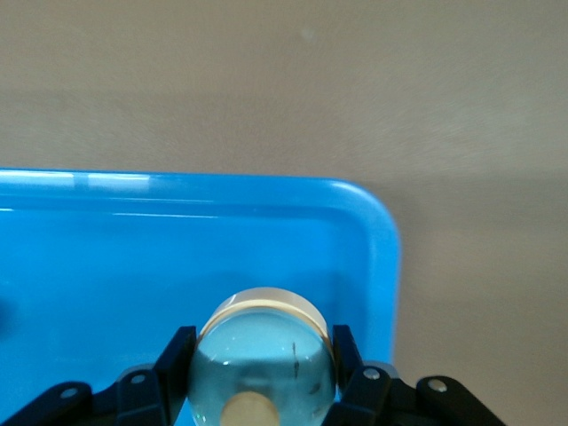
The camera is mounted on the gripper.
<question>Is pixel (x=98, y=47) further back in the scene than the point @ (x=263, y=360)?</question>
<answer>yep</answer>
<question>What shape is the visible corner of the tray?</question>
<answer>Rounded</answer>
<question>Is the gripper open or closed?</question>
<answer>The gripper's fingers are apart, one on each side of a rounded object that they seem to be holding.</answer>
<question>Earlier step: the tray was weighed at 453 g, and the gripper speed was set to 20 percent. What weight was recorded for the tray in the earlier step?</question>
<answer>The tray's recorded weight was 453 g.</answer>
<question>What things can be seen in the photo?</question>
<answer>A blue tray, a rounded bluish object with a pale rim, black gripper fingers, and a plain beige-grey surface</answer>
